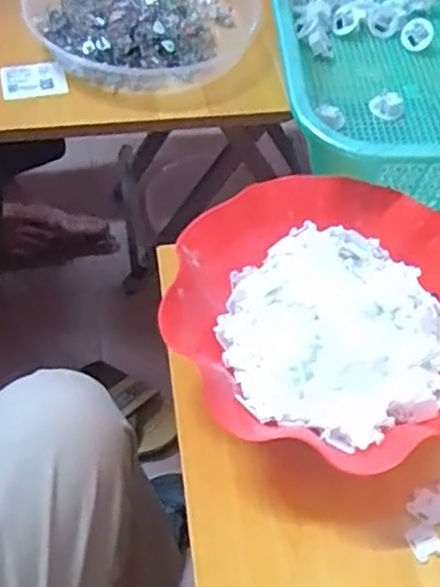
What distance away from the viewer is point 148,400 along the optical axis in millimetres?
981

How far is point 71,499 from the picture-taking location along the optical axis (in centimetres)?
43.7

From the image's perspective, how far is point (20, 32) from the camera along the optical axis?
33.55 inches

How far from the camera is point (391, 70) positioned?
2.340 ft

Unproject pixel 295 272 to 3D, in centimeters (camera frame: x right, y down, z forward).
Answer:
(5.5, -1.5, 48.3)

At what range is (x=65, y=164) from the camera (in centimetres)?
129.2

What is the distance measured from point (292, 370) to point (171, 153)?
846 mm

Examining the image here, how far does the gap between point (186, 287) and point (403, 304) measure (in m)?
0.151

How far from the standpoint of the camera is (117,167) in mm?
1274

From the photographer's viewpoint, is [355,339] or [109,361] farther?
[109,361]

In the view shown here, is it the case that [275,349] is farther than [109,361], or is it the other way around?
[109,361]

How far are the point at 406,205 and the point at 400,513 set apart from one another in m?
0.223

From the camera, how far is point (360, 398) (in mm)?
414

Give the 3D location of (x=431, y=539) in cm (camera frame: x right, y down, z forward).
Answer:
(13.3, 15.4, 40.8)

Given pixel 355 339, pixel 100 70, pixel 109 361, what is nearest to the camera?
pixel 355 339

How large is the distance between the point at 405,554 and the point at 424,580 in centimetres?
1.8

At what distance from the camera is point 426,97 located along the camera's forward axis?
0.682 metres

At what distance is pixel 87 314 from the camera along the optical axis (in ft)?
4.077

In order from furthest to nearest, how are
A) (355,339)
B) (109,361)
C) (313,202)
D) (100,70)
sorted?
(109,361) > (100,70) > (313,202) > (355,339)

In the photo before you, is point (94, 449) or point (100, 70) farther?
point (100, 70)

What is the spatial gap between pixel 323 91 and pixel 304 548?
0.444 meters

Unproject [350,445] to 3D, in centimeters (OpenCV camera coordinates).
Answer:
(8.0, 9.4, 40.6)

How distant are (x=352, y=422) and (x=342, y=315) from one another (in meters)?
0.079
